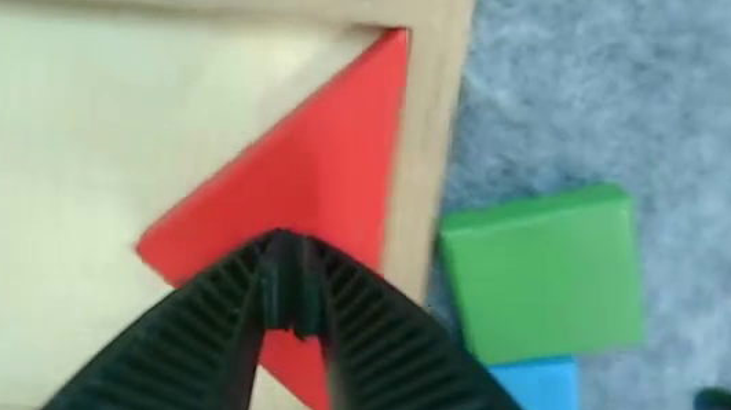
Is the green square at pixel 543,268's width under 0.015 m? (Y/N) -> N
